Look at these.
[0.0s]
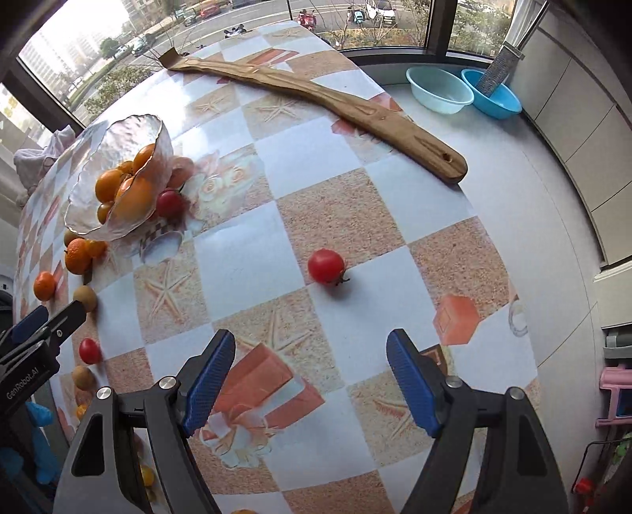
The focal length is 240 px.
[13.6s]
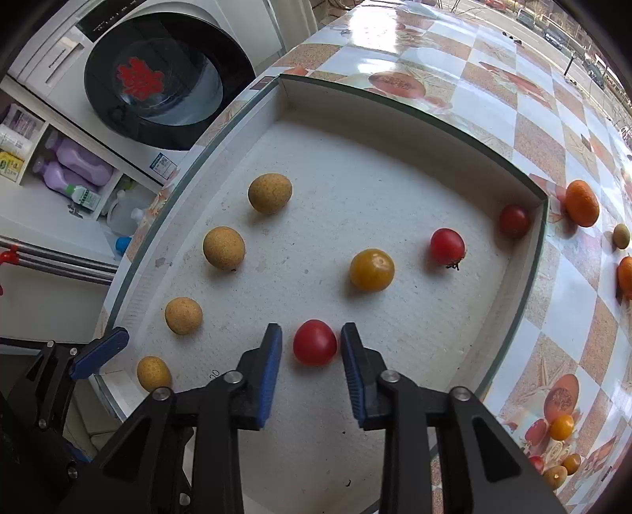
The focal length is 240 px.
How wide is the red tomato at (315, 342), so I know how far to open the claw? 0.9in
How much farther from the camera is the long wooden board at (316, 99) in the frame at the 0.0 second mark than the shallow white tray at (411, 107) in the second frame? 2.2in
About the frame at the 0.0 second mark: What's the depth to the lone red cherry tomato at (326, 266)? 5.0in
